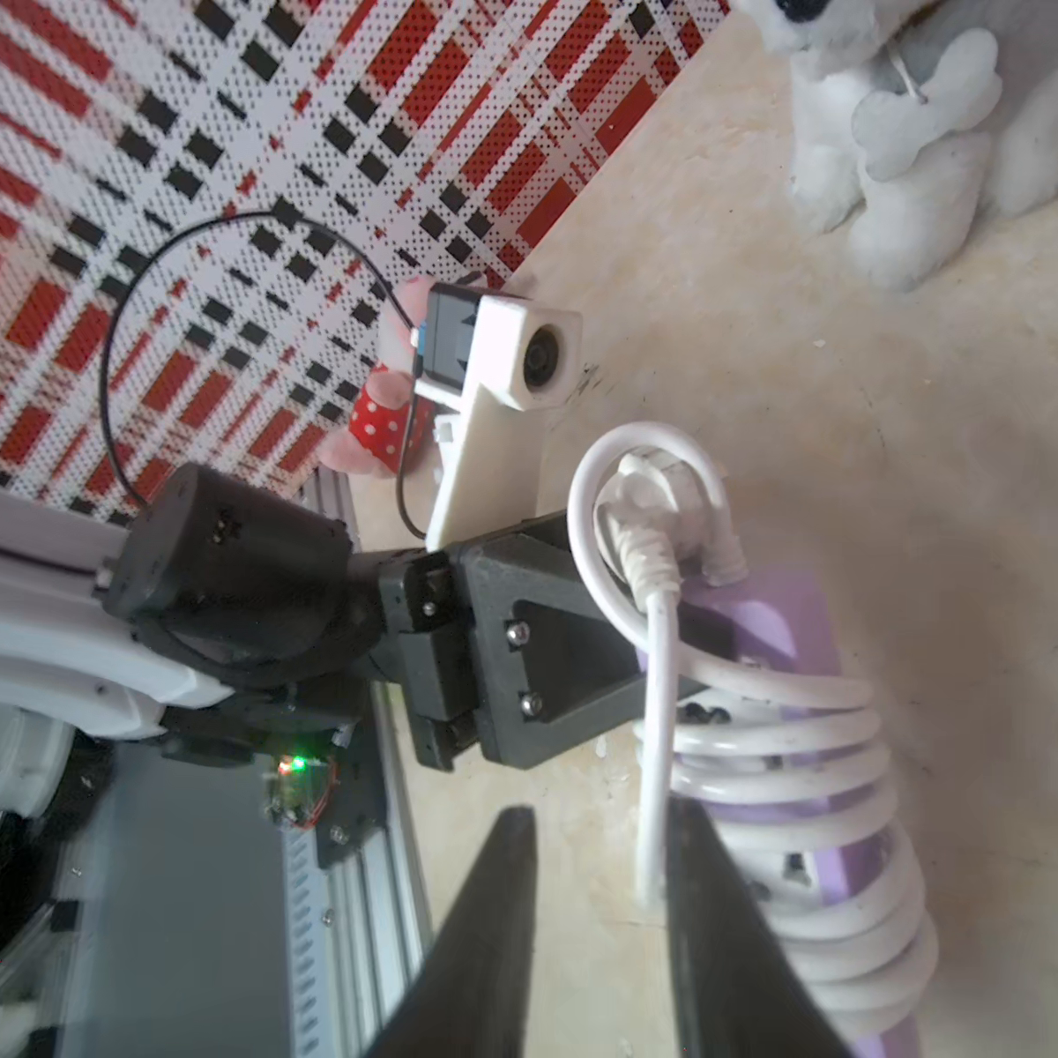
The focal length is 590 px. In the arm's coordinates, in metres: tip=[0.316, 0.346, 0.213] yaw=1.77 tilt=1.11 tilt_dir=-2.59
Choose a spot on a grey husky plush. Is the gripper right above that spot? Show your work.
Grey husky plush: at (955, 100)
Going straight down, the gripper lands at: (777, 875)
Offset right in the picture ≈ 0.107 m
Offset up in the picture ≈ 0.250 m
Picture right, in the arm's axes = (cos(yaw), sin(yaw)) = (cos(1.77), sin(1.77)) = (-0.198, 0.980)
Picture up, in the arm's axes = (-sin(yaw), cos(yaw)) = (-0.980, -0.198)
Move = offset right × picture right + offset up × picture up = 0.107 × (-0.198, 0.980) + 0.250 × (-0.980, -0.198) = (-0.266, 0.055) m
Target = tip + move = (0.316, 0.346) + (-0.266, 0.055) = (0.050, 0.401) m
Length of the move = √((-0.266)² + 0.055²) = 0.272 m
Lined up (within 0.02 m)? 0.272 ≥ 0.02, so no
